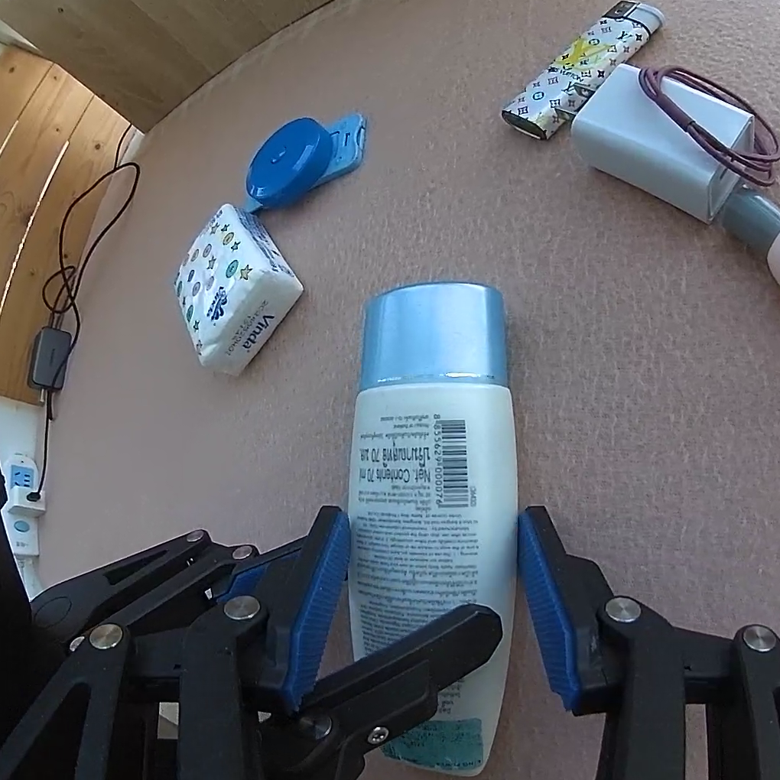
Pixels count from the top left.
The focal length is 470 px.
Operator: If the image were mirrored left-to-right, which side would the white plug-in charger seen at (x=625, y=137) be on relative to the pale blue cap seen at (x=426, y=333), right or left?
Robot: left
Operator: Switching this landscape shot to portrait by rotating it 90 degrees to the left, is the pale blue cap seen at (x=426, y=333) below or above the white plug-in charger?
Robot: below
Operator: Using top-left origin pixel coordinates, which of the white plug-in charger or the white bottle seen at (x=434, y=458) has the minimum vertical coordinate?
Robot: the white plug-in charger
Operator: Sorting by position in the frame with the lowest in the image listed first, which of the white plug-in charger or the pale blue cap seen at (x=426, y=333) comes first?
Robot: the pale blue cap
